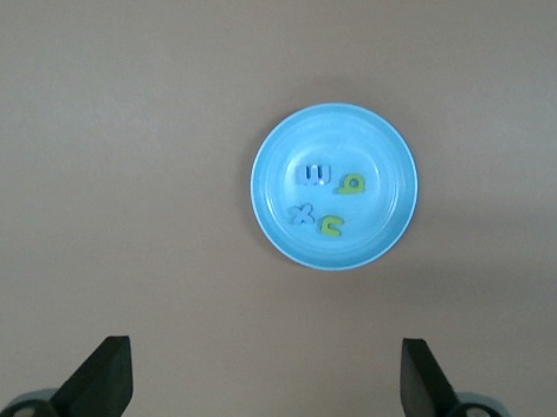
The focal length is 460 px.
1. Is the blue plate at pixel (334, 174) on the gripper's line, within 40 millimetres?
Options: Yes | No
No
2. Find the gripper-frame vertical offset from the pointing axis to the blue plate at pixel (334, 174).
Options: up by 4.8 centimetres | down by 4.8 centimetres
up by 4.8 centimetres
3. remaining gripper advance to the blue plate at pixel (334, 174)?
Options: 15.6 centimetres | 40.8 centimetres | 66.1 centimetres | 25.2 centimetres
40.8 centimetres
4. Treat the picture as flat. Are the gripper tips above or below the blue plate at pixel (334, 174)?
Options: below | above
below
